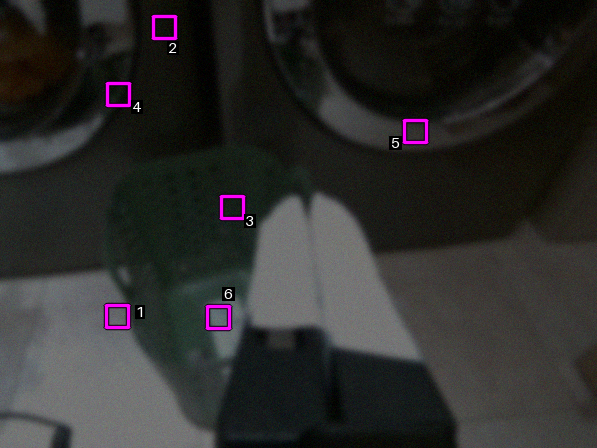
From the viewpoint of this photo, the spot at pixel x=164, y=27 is 24.3 inches away.
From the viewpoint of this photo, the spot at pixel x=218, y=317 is 34.7 inches away.
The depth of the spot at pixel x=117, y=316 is 34.5 inches.
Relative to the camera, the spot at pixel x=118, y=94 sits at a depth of 26.0 inches.
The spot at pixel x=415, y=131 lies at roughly 29.8 inches from the camera.
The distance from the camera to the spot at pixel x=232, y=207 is 33.1 inches.
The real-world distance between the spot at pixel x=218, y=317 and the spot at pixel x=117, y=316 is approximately 8.2 inches.
